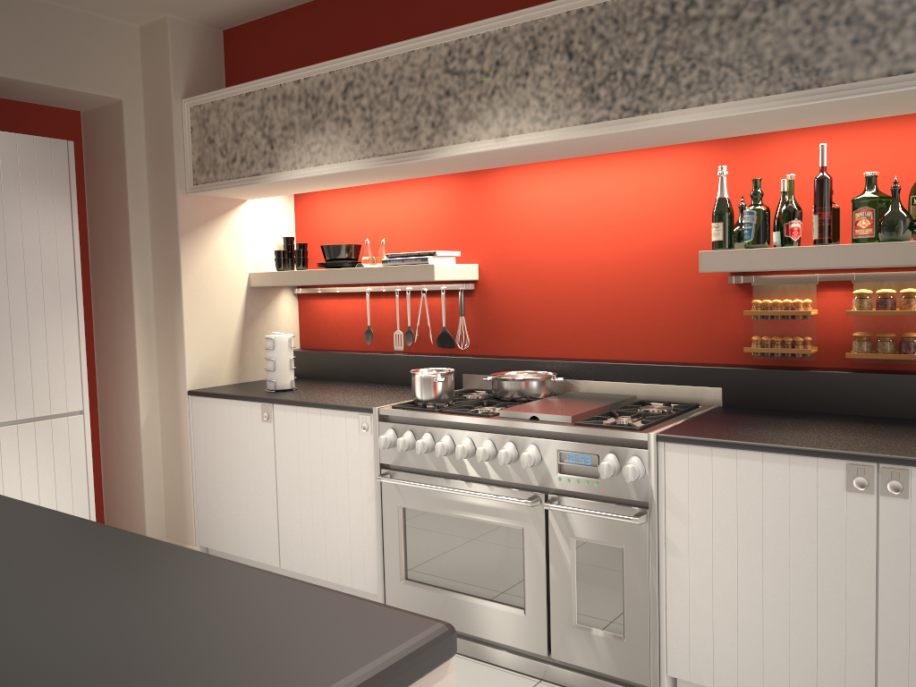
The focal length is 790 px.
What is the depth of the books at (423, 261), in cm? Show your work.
Edge pixels: (383, 261), (455, 260)
Real span ≈ 37.3 cm
Apparent span = √((455 - 383)² + (261 - 260)²) = 72 px
Depth = focal length · real span / apparent span = 790 · 37.3 / 72 = 409.3 cm
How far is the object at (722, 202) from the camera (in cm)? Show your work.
Edge pixels: (722, 165), (722, 249)
Real span ≈ 32.7 cm
Apparent span = 249 - 165 = 84 px
Depth = focal length · real span / apparent span = 790 · 32.7 / 84 = 307.5 cm
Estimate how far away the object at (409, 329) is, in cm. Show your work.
Edge pixels: (409, 287), (409, 346)
Real span ≈ 32.6 cm
Apparent span = 346 - 287 = 59 px
Depth = focal length · real span / apparent span = 790 · 32.6 / 59 = 436.5 cm
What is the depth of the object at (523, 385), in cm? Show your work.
Edge pixels: (484, 379), (563, 379)
Real span ≈ 36.3 cm
Apparent span = 563 - 484 = 79 px
Depth = focal length · real span / apparent span = 790 · 36.3 / 79 = 363.0 cm
